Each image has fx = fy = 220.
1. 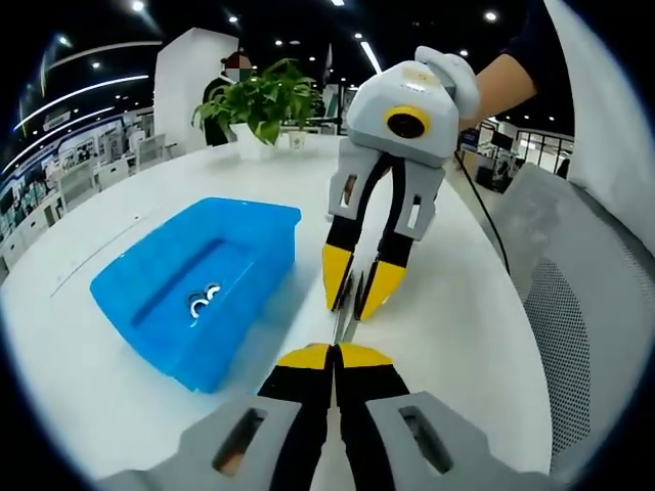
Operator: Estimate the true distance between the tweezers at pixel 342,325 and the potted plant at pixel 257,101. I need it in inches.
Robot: 23.7
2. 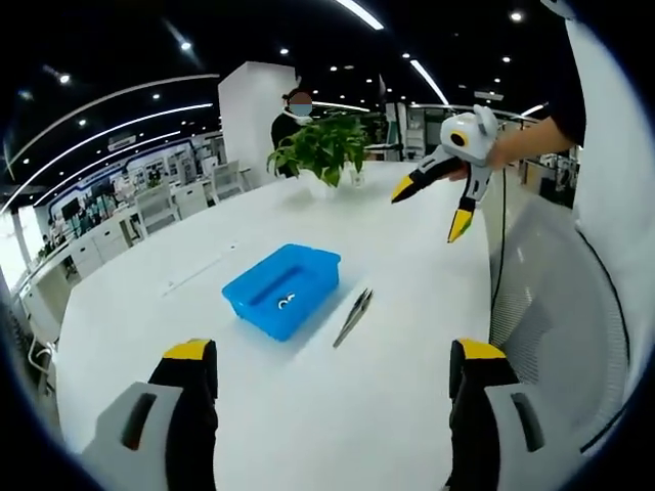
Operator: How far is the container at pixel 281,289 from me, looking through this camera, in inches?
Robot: 14.3
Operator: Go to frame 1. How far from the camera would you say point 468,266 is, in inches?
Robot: 8.8
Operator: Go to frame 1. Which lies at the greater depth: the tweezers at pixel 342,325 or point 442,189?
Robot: point 442,189
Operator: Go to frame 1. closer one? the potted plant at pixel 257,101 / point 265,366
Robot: point 265,366
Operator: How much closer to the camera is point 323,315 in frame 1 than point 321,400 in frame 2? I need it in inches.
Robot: 1.1
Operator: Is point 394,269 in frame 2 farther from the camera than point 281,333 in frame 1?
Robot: Yes
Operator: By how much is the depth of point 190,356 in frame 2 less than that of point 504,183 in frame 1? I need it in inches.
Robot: 144.4
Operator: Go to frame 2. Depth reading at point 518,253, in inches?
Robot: 11.7
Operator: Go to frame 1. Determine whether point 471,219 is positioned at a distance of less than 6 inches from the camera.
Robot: No
